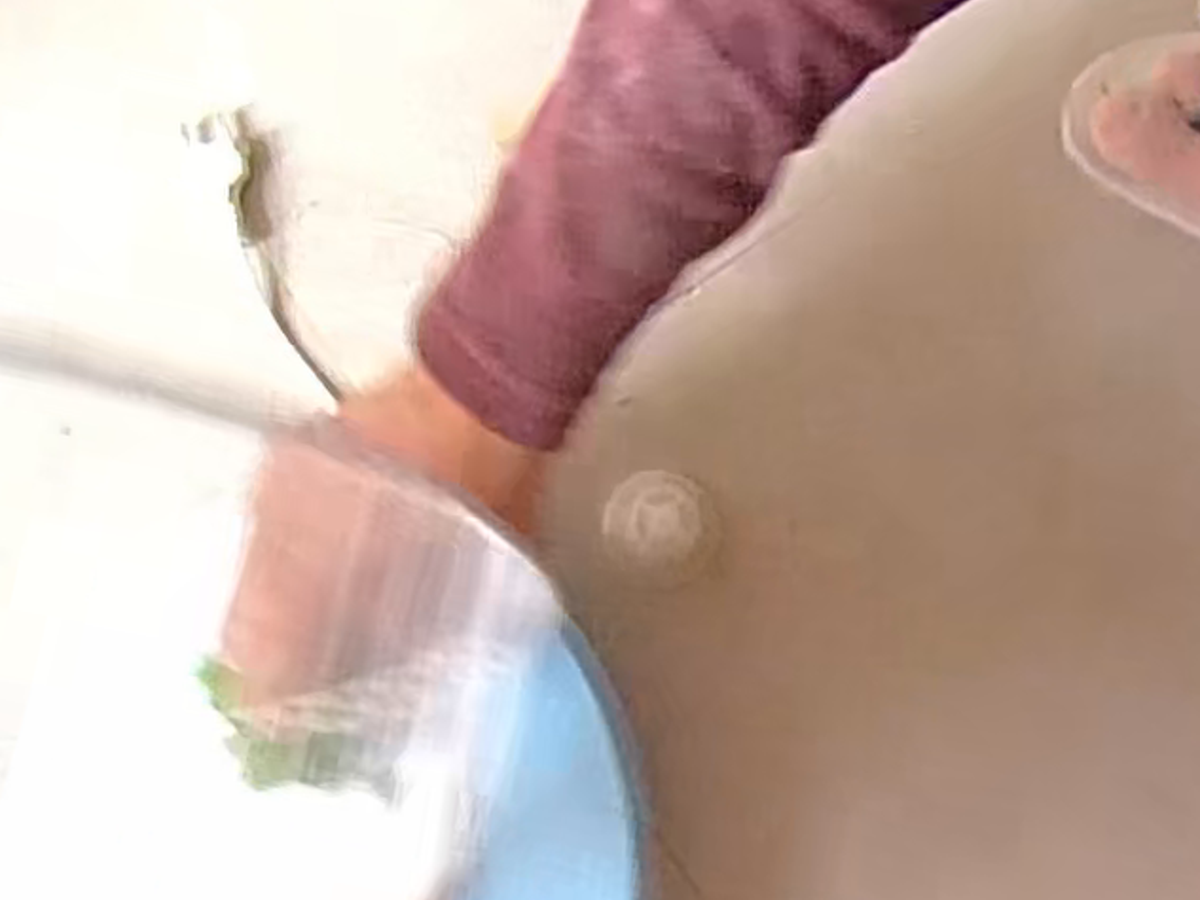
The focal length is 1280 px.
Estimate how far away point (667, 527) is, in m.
0.505
